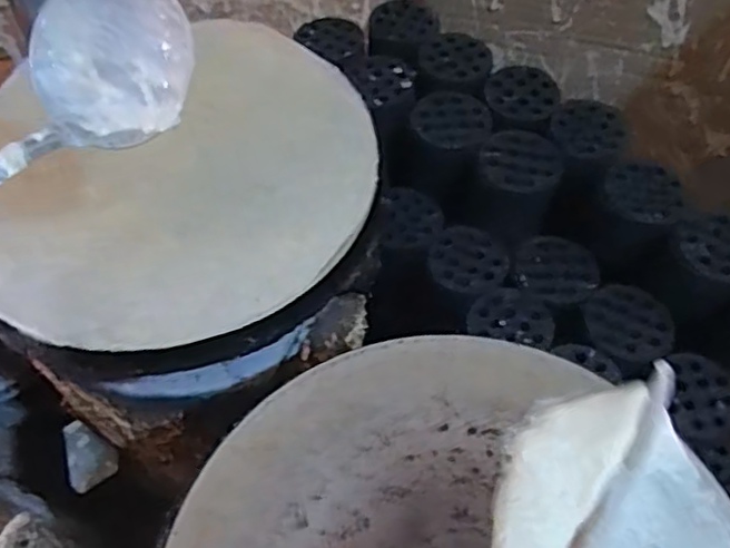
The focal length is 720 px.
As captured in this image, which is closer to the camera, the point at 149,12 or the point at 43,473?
the point at 149,12

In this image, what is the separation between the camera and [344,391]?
533mm

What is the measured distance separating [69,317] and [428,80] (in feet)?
1.889

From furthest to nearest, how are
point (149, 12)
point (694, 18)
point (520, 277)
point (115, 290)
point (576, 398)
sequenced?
point (694, 18) → point (520, 277) → point (115, 290) → point (576, 398) → point (149, 12)

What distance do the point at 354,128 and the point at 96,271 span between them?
10.59 inches

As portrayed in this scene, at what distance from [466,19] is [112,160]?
872mm

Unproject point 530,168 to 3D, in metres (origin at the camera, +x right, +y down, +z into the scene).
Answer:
(0.195, -0.124, 0.856)

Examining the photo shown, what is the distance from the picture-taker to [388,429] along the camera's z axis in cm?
51.5

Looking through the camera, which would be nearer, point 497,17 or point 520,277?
point 520,277

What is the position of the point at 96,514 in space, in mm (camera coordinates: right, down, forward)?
(-449, 401, 1202)

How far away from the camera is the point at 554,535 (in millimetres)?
456

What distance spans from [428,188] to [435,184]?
0.038 ft

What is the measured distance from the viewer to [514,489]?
0.478m

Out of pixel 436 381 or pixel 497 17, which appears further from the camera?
pixel 497 17

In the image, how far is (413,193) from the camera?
0.949m

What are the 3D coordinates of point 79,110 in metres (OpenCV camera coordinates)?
(-0.162, -0.093, 0.408)

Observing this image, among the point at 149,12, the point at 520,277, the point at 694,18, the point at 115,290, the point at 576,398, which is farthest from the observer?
the point at 694,18

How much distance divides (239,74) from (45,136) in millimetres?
378

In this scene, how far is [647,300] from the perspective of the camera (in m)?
0.855

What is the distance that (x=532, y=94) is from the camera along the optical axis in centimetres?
93.9

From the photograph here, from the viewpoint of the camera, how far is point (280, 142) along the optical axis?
67.8 cm

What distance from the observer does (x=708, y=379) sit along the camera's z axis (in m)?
0.807

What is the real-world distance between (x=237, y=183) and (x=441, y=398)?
0.866 feet
